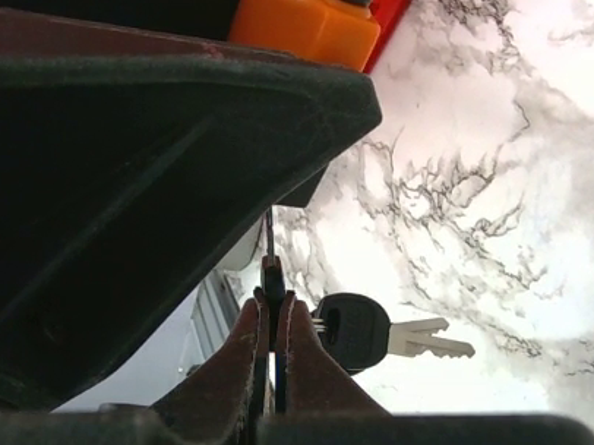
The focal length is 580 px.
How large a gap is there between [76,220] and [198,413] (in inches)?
1.36

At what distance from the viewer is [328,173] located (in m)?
0.43

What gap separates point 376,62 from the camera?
386 millimetres

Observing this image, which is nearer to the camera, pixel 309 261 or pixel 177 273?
pixel 177 273

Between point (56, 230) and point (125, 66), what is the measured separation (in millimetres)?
28

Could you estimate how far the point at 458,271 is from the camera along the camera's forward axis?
0.890 ft

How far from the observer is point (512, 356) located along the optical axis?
0.755ft

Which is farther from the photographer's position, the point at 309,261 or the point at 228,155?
the point at 309,261

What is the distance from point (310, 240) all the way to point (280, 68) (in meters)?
0.34

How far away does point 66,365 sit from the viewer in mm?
98

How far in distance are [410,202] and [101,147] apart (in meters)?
0.25

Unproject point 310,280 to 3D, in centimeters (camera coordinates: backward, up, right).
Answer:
(-42.4, -4.3, 1.0)

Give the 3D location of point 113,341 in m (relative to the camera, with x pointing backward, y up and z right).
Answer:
(-0.099, -0.021, -0.032)

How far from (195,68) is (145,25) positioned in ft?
0.17

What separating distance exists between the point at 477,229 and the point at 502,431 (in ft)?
0.80

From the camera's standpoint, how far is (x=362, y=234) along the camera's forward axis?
1.193ft

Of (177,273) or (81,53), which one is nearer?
(81,53)

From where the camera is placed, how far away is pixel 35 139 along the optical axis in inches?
3.16

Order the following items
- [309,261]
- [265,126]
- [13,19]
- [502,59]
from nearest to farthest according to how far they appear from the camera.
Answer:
[13,19] < [265,126] < [502,59] < [309,261]

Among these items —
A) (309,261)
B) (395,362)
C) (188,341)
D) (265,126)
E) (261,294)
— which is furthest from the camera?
(188,341)

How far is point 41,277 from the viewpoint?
0.09 metres

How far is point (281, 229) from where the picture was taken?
1.630ft

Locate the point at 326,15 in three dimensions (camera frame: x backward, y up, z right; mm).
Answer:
(-103, 37, 5)
